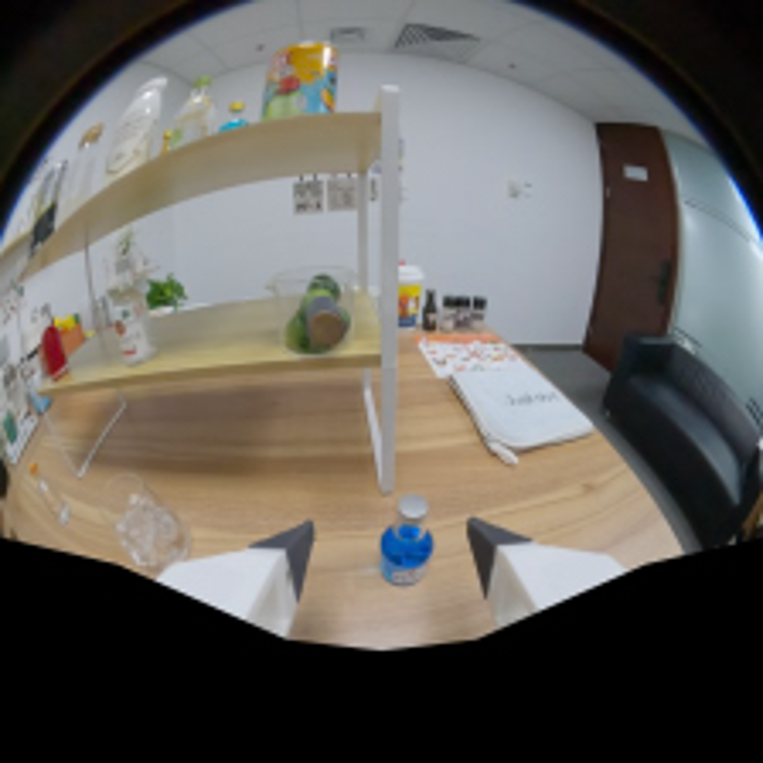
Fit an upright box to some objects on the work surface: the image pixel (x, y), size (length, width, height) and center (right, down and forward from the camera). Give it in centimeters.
- blue liquid bottle: [407, 546], [3.4, 2.6, 10.0], [1.8, 12.4, 18.7] cm

